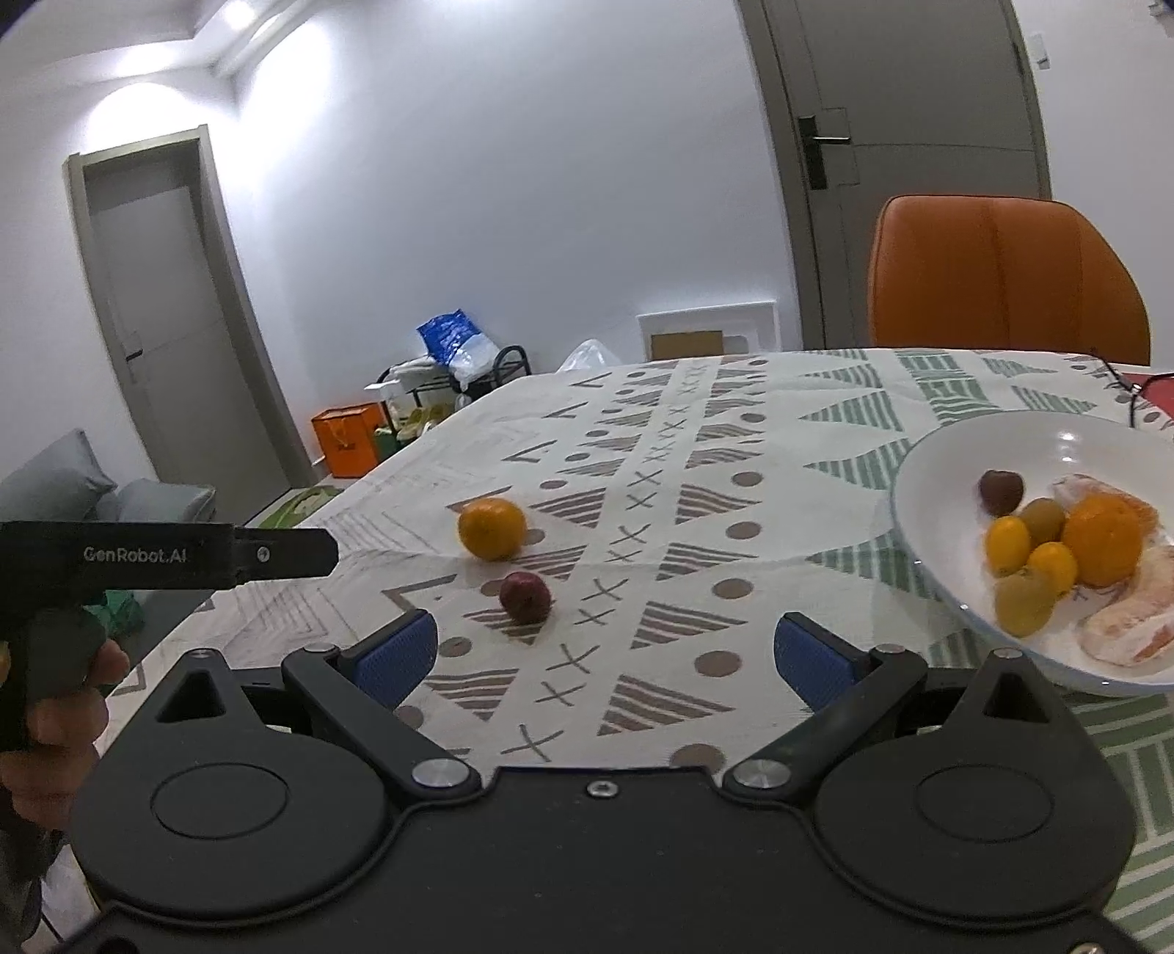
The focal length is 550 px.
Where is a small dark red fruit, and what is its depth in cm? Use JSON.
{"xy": [523, 594], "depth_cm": 25.0}
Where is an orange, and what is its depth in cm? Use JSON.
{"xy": [491, 528], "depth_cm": 29.7}
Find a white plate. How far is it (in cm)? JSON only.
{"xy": [939, 521], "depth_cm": 21.8}
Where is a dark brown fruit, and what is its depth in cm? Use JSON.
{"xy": [1000, 488], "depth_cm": 22.1}
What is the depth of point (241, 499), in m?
2.326
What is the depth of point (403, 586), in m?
0.304
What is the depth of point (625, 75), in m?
1.366
